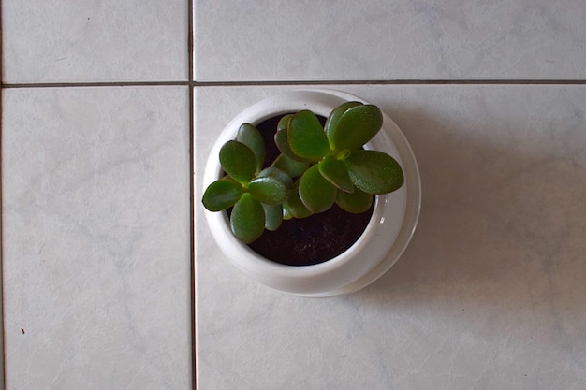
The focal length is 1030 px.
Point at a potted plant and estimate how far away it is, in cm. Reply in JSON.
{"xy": [311, 192], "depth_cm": 56.2}
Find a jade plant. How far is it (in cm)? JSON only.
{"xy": [303, 169], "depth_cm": 58.7}
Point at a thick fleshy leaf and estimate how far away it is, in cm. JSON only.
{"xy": [374, 171], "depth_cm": 56.5}
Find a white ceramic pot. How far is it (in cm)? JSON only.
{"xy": [372, 239], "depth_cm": 60.8}
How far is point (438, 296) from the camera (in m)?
0.702
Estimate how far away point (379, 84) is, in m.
0.708
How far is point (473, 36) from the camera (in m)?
0.710
